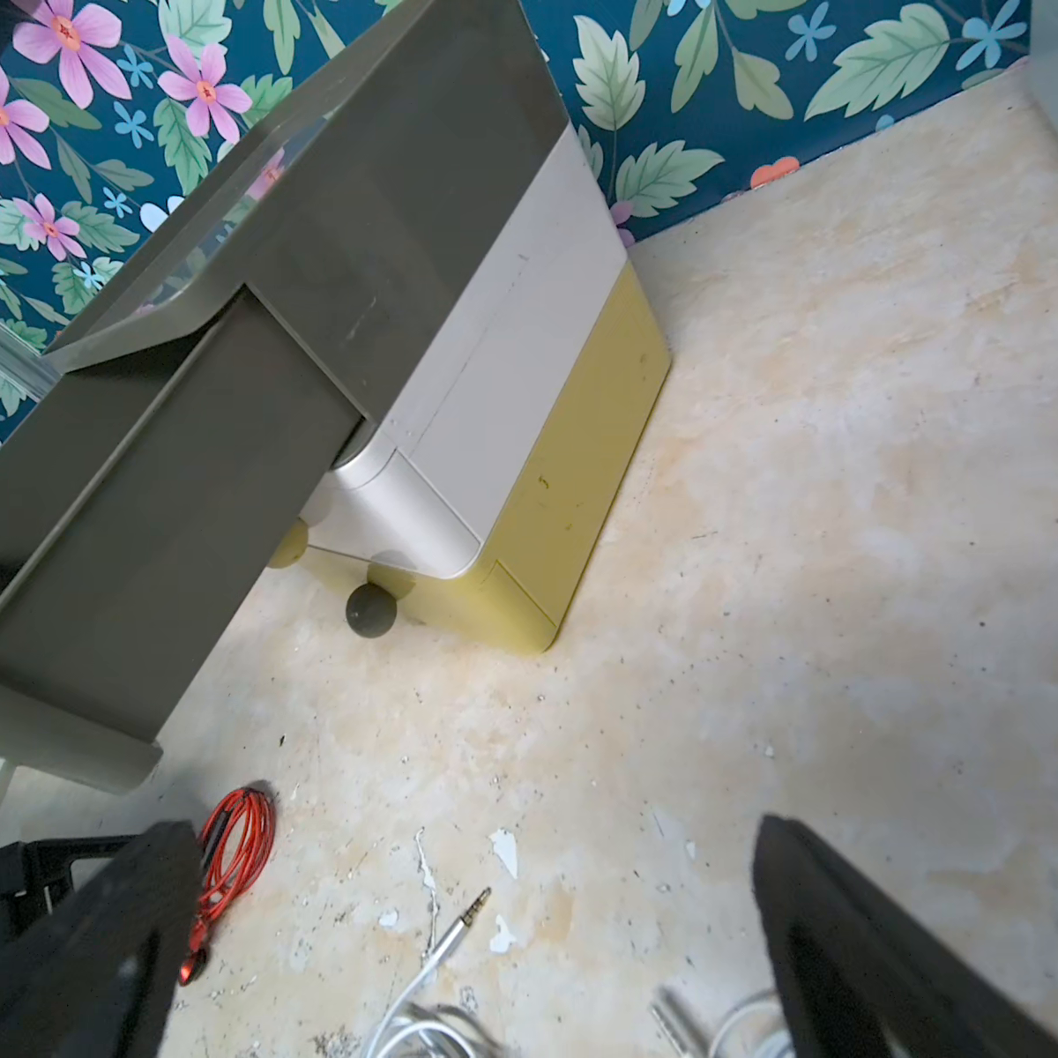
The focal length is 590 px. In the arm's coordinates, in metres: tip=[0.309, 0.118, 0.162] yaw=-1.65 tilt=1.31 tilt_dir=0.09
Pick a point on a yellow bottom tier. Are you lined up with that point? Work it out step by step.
Yellow bottom tier: at (505, 604)
Going straight down, the gripper lands at: (736, 1008)
Gap right in the image: about -0.046 m
Gap up in the image: about 0.135 m
Image right, in the arm's axes = (cos(yaw), sin(yaw)) = (cos(-1.65), sin(-1.65)) = (-0.079, -0.997)
Image up, in the arm's axes = (-sin(yaw), cos(yaw)) = (0.997, -0.079)
Move = gap right * image right + gap up * image up = -0.046 * (-0.079, -0.997) + 0.135 * (0.997, -0.079) = (0.138, 0.035) m
New position = tip + move = (0.309, 0.118) + (0.138, 0.035) = (0.447, 0.153) m
Distance to move = sqrt(0.138^2 + 0.035^2) = 0.142 m
Lined up (within 0.02 m)? 0.142 >= 0.02, so no
